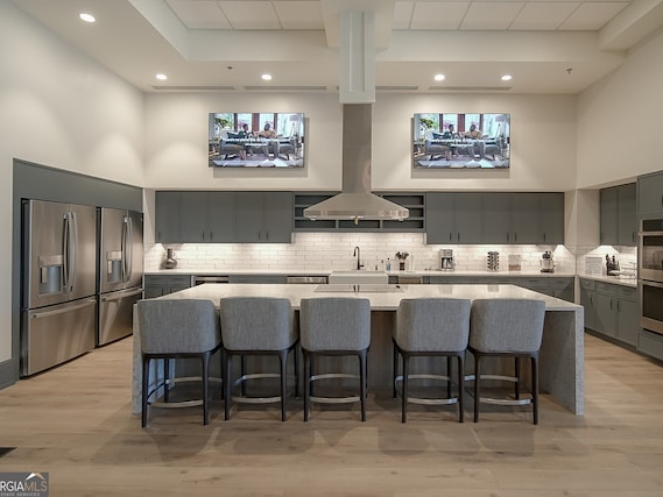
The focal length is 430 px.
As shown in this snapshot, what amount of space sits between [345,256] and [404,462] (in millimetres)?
4663

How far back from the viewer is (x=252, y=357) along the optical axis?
388 cm

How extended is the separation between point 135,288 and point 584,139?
693 cm

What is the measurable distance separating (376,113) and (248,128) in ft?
6.45

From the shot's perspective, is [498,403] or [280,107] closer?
[498,403]

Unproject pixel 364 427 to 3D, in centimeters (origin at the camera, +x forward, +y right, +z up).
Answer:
(307, 24, -129)

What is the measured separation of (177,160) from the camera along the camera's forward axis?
6.66 meters

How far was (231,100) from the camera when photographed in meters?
6.57

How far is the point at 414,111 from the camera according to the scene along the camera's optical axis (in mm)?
6449

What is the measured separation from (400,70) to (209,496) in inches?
201

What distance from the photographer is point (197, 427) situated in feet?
10.3

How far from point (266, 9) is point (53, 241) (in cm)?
338

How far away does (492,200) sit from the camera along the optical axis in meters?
6.76

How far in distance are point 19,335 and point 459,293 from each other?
4.17 metres

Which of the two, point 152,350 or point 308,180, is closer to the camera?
point 152,350

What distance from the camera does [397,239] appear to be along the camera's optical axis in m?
7.06

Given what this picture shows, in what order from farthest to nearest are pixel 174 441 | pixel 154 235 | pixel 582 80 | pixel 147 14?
pixel 154 235
pixel 582 80
pixel 147 14
pixel 174 441

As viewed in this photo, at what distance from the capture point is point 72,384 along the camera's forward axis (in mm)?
4130

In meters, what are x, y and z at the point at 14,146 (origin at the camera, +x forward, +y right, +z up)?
(4.17, -3.00, 0.97)

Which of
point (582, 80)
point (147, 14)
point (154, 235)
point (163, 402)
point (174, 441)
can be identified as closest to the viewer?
point (174, 441)

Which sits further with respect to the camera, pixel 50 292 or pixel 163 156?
pixel 163 156

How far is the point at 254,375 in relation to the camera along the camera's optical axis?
3.56 metres

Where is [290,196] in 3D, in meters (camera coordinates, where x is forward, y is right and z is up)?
(6.87, -0.65, 0.84)
